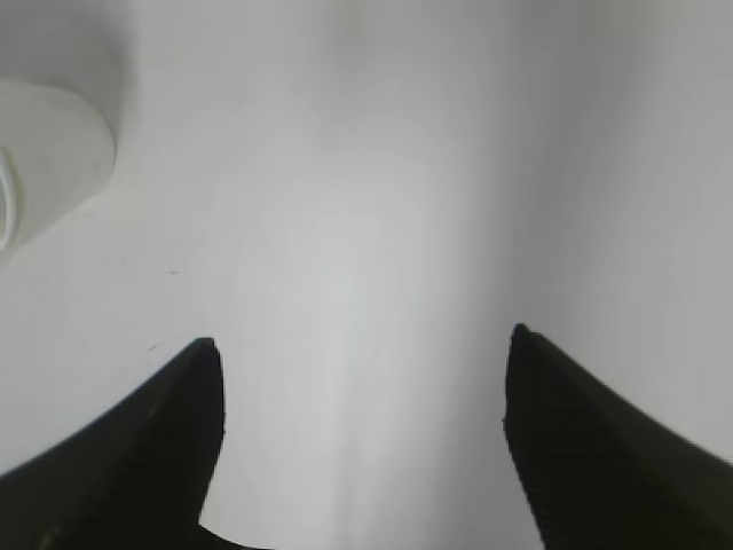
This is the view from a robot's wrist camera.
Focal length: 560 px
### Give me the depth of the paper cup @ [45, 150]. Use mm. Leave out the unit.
197

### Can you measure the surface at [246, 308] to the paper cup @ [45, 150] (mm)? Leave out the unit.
116

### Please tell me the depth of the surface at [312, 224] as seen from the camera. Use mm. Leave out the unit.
264

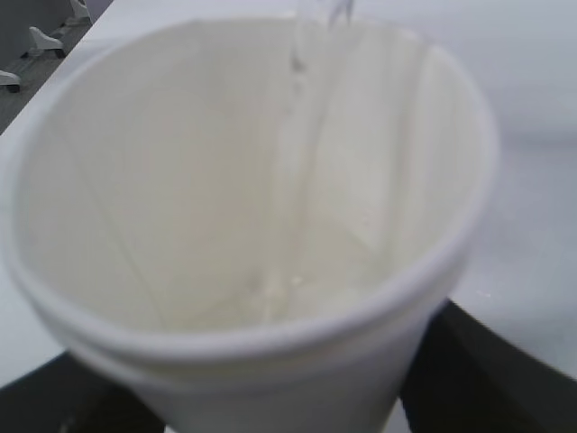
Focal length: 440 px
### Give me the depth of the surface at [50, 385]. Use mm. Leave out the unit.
69

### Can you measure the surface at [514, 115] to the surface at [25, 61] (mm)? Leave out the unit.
2600

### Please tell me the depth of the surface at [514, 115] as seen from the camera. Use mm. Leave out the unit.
310

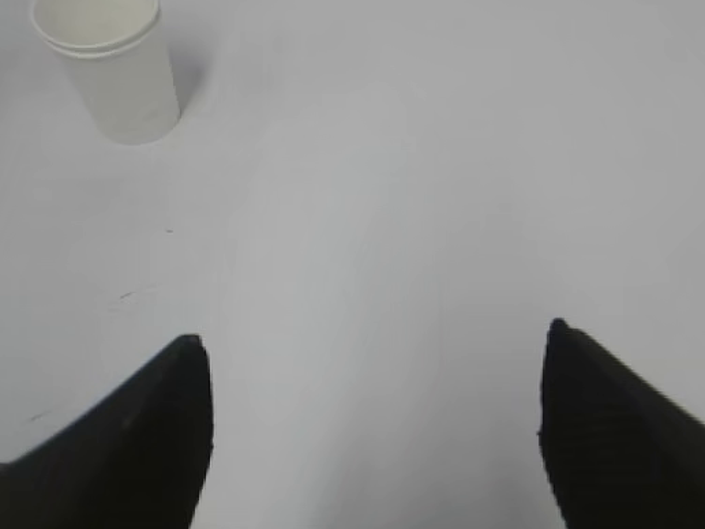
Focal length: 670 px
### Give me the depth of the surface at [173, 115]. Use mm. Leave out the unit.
445

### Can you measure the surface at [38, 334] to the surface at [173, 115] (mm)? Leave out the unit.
163

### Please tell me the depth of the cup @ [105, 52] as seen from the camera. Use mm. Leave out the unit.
372

